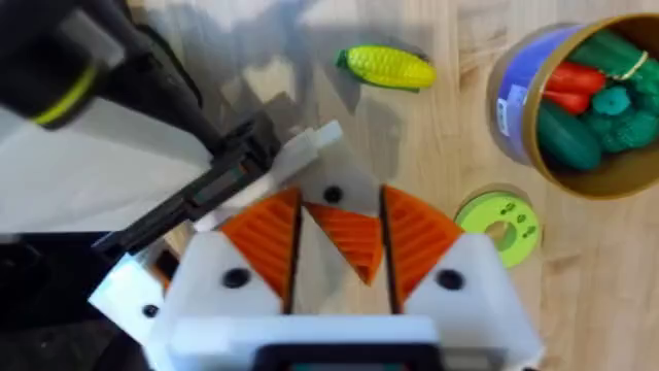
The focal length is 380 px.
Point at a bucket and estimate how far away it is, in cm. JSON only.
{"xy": [515, 103], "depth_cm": 30.2}
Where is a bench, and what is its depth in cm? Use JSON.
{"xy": [464, 155], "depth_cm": 38.6}
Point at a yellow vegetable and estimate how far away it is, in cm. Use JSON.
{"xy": [386, 67], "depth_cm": 32.3}
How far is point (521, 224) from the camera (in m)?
0.393
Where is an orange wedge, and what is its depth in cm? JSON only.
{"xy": [348, 242], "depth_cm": 21.6}
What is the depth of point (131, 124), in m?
0.136
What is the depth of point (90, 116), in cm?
11.5
